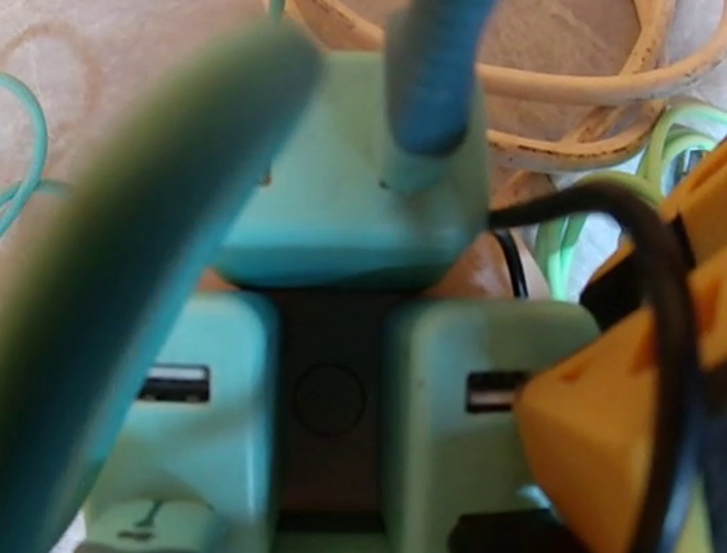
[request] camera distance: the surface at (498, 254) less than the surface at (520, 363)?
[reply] no
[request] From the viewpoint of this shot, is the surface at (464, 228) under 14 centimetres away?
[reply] yes
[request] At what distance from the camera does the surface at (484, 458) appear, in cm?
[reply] 6.8 centimetres
